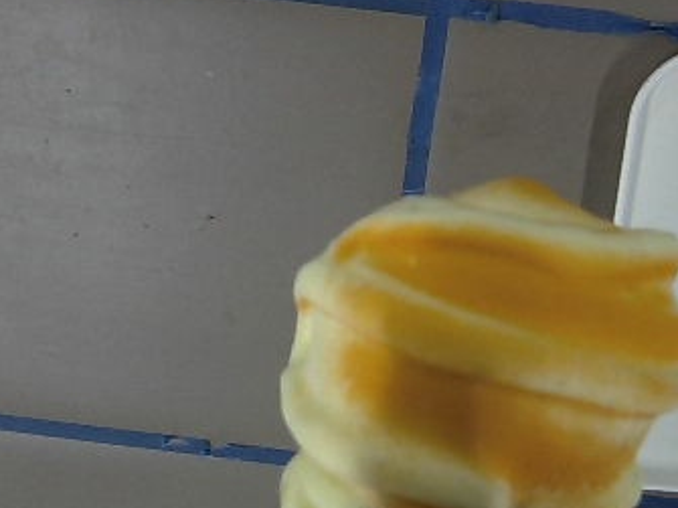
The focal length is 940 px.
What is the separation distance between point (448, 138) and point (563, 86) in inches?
2.11

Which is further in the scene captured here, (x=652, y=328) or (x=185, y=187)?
(x=185, y=187)

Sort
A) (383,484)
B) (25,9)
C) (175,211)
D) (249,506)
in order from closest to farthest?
1. (383,484)
2. (25,9)
3. (175,211)
4. (249,506)

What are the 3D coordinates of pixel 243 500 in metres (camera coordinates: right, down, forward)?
(-0.049, 0.128, 0.494)

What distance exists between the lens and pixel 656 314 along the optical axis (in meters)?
0.15

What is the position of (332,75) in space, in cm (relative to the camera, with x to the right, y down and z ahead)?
(-0.3, -7.7, 40.4)

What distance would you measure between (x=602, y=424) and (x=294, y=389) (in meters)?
0.05

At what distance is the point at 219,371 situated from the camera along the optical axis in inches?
18.33

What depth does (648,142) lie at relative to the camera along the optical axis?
399mm

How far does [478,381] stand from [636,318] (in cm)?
2.8

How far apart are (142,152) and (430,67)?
0.13m

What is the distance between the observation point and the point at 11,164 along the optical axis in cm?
43.2

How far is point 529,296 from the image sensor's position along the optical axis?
0.15 m

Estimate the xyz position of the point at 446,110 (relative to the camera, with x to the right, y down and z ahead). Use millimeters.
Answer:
(46, -62, 405)

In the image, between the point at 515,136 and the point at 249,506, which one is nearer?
the point at 515,136

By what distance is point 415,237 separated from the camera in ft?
0.51

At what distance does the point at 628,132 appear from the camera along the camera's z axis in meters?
0.40

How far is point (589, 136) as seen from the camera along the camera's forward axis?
40.4 centimetres

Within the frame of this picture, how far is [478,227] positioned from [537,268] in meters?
0.01

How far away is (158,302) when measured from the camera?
0.45 meters

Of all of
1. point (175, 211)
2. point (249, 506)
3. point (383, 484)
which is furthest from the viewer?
point (249, 506)

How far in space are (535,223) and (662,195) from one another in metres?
0.27
